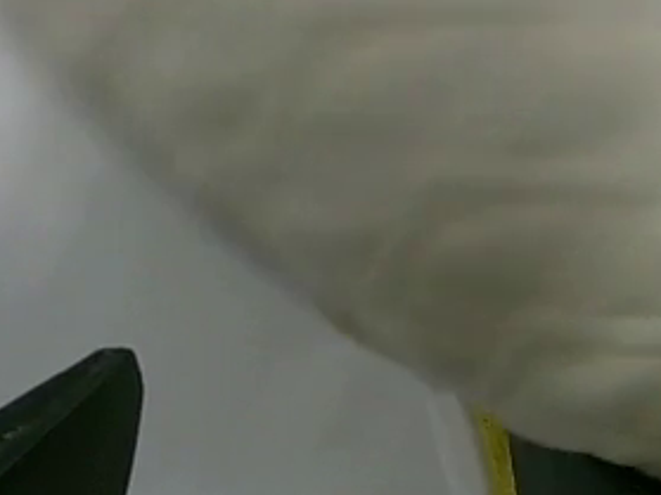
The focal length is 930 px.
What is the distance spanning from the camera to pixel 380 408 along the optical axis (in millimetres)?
190

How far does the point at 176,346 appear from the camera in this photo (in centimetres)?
18.4

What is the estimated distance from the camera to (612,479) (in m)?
0.092

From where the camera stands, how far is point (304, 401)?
19.0cm

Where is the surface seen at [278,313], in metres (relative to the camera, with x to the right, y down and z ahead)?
(-0.011, 0.013, 0.187)

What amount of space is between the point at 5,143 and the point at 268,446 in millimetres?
79

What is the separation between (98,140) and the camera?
16.9cm

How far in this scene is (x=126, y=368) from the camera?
146mm

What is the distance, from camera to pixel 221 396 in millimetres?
188

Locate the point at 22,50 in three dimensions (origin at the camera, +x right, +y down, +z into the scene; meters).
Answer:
(-0.054, -0.034, 0.161)

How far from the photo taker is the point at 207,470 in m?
0.192

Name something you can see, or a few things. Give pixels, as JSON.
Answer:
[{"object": "fuzzy pillow", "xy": [588, 93]}]
